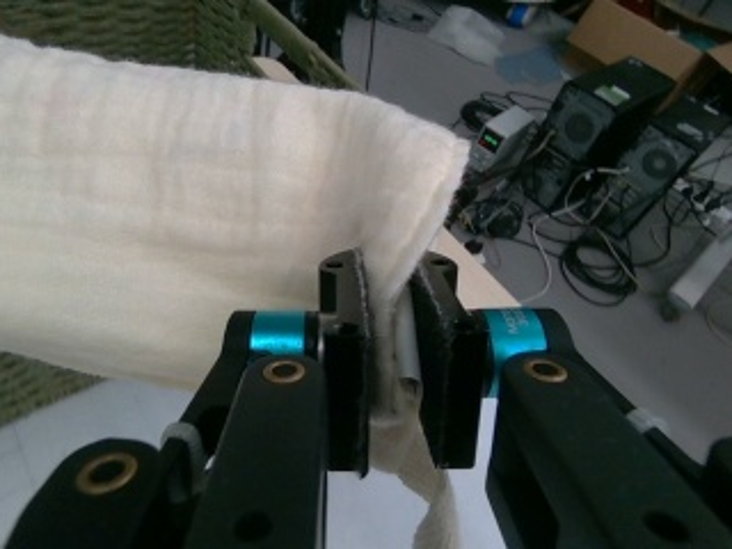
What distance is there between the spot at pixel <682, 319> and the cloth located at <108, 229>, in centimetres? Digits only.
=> 159.7
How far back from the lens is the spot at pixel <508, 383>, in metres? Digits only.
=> 0.068
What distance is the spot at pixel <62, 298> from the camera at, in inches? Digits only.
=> 5.1
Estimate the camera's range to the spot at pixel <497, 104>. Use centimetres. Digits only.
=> 197.2
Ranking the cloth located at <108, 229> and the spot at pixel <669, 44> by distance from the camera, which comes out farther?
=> spot at pixel <669, 44>
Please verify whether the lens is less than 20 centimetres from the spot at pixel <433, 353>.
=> Yep.
